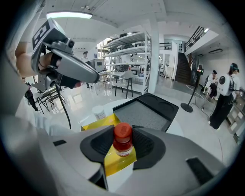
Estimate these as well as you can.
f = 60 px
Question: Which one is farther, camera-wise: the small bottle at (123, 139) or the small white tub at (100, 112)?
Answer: small white tub

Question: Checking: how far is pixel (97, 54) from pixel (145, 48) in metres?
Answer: 5.7

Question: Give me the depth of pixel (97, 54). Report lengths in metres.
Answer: 4.8

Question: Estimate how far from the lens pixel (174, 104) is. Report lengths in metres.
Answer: 1.3

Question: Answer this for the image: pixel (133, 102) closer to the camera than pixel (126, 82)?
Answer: yes

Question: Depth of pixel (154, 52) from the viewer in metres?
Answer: 1.4

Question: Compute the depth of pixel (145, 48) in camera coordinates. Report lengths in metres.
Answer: 1.1

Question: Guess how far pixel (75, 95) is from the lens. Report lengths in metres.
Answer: 2.3

